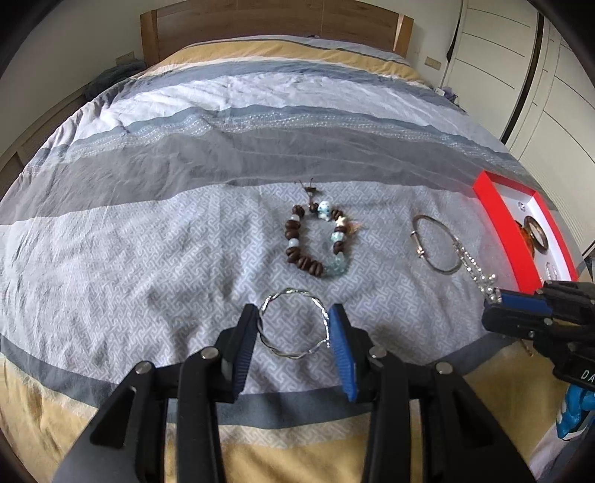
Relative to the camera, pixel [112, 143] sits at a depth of 29 cm.
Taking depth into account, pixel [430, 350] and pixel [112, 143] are 54 cm apart.
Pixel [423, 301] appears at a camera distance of 16 cm.
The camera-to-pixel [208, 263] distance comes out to 16 cm.
